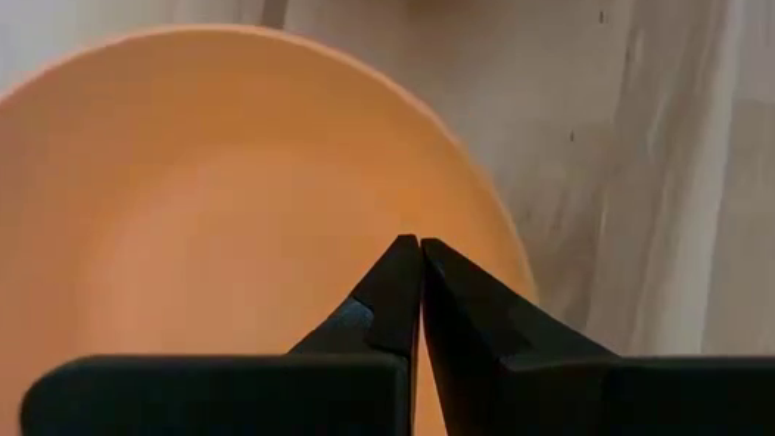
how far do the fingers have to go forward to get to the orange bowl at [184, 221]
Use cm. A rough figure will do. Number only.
6
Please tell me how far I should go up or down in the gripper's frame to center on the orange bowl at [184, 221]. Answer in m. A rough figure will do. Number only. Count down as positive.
+0.02
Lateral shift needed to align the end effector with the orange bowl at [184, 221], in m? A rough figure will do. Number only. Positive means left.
+0.08
